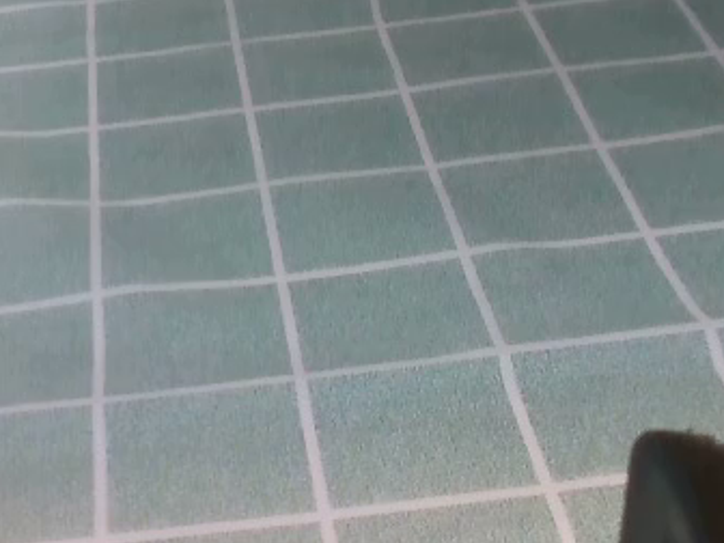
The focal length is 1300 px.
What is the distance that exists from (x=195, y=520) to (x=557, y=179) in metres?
0.148

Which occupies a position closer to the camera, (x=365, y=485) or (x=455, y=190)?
(x=365, y=485)

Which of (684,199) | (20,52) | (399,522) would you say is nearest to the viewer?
(399,522)

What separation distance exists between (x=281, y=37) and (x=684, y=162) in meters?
0.134

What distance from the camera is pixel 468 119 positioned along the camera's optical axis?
388 mm

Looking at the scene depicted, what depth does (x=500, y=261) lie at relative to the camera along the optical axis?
0.340 metres

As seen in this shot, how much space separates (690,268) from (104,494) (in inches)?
6.15

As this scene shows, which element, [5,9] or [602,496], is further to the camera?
[5,9]

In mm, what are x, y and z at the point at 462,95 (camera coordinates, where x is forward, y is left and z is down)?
(397, -30, -53)

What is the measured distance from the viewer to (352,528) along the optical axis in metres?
0.276

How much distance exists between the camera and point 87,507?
11.02 inches

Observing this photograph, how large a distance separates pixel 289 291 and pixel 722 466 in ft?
0.738

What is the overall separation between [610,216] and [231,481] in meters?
0.131

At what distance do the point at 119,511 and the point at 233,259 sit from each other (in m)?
0.085

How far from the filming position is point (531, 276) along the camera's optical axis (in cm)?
33.6

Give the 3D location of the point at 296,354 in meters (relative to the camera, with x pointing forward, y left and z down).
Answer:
(0.314, 0.016, 0.020)

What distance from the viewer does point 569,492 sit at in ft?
0.930

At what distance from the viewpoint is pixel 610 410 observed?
0.989ft

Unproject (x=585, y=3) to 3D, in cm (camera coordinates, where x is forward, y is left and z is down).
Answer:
(43.6, -7.2, -8.7)

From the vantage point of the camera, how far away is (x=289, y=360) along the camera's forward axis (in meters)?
0.313

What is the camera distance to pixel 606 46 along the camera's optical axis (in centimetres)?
41.6

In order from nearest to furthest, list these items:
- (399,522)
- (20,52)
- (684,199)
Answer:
(399,522)
(684,199)
(20,52)

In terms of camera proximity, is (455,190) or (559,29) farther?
(559,29)
